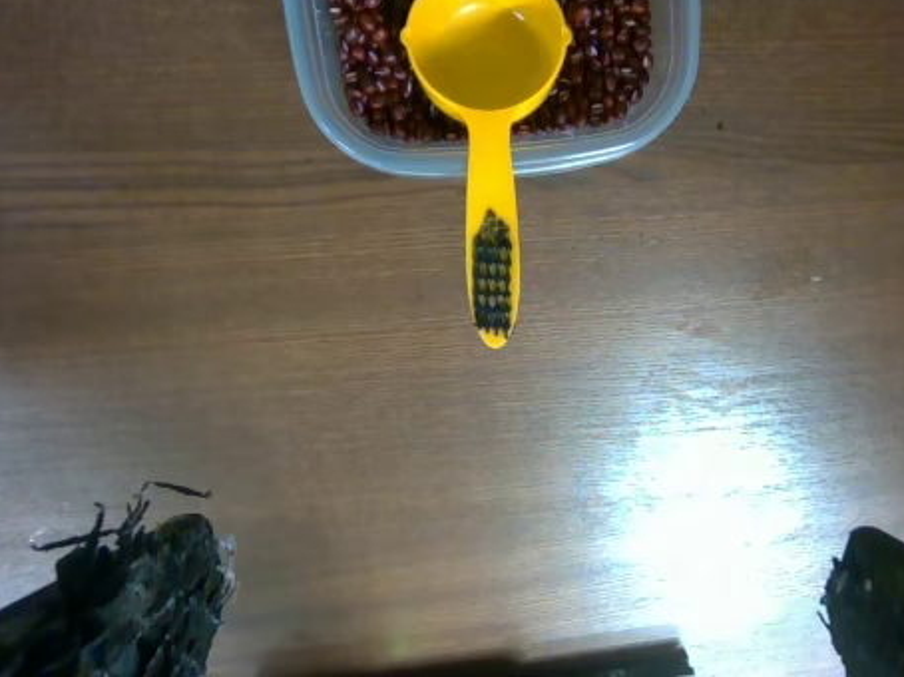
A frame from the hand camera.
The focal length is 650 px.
**Question:** Is the closest approach of the TCP's axis to the bowl seen at x=568, y=150 within 1 cm?
**Answer:** no

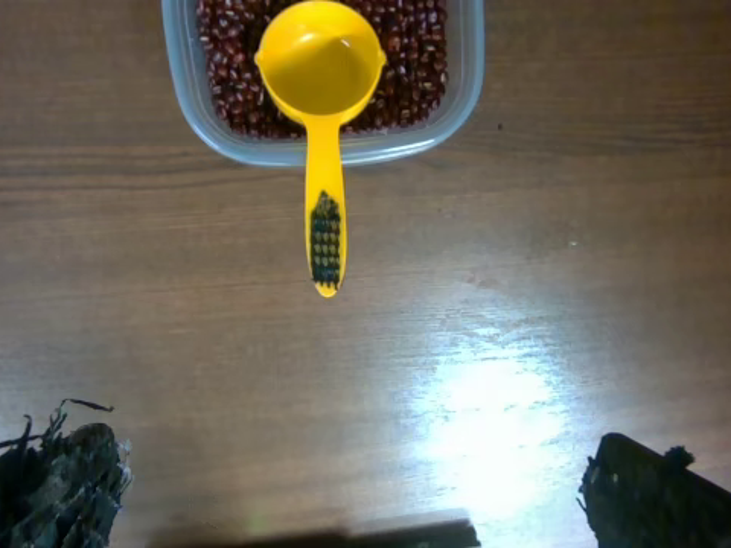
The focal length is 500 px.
**Question:** Is the closest approach of the TCP's axis to the small yellow plastic scoop seen at x=322, y=55 within 3 cm?
**Answer:** no

